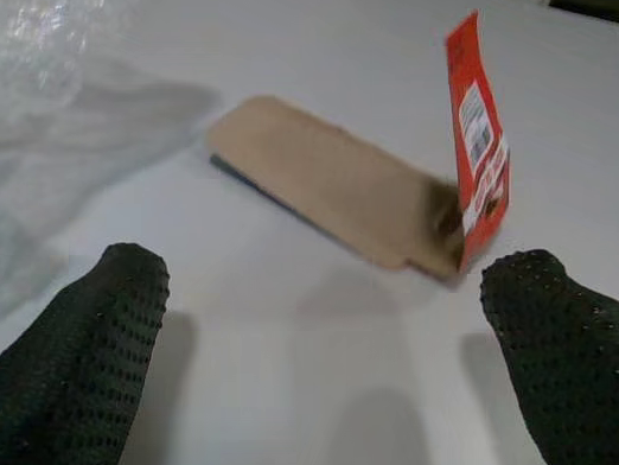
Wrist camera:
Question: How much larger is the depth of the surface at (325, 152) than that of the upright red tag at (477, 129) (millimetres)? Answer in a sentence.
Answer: Seen from the camera, the surface at (325, 152) lies further off than the upright red tag at (477, 129) by about 45 mm.

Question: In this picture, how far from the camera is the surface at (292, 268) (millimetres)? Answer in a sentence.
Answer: The distance from the camera to the surface at (292, 268) is 138 mm.

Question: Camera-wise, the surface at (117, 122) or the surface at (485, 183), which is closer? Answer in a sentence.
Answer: Between the surface at (117, 122) and the surface at (485, 183), the one more in the foreground is the surface at (485, 183).

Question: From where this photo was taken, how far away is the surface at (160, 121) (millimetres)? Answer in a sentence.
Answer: Seen from the camera, the surface at (160, 121) lies at a depth of 182 mm.

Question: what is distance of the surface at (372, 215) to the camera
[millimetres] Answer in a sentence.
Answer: The distance from the camera to the surface at (372, 215) is 161 mm.

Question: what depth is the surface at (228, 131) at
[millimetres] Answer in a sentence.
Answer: The camera sees the surface at (228, 131) at a depth of 182 mm.

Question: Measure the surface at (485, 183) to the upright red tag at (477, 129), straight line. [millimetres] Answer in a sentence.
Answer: Measured point to point, the surface at (485, 183) and the upright red tag at (477, 129) are 17 mm apart.

